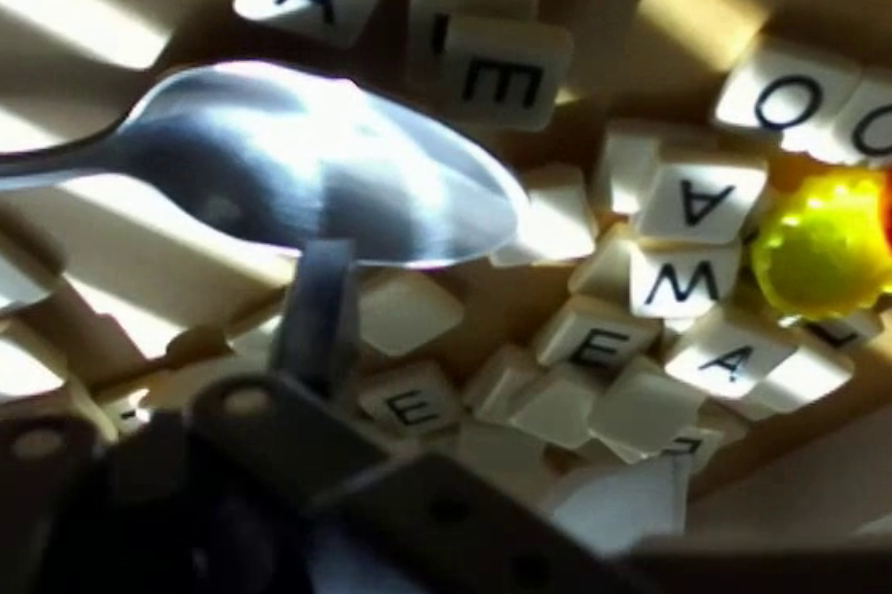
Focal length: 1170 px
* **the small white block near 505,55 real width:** 1.8 centimetres
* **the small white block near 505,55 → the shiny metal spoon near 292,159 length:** 3.7 centimetres
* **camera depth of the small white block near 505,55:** 17.2 centimetres
